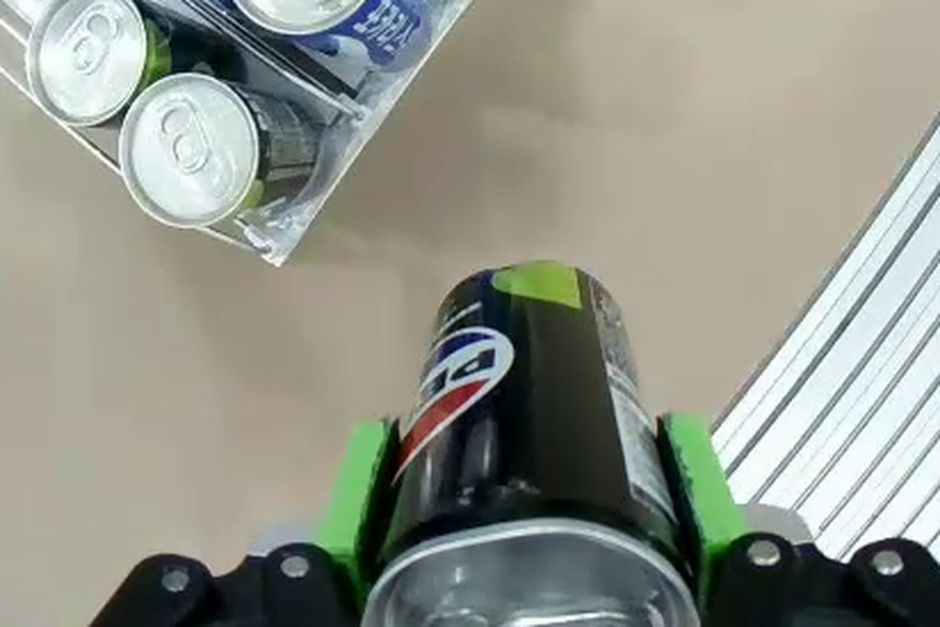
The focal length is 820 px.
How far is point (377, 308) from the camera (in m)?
0.392
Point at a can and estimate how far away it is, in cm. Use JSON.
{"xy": [532, 593], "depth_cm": 10.3}
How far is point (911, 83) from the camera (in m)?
0.386
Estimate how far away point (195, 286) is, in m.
0.391
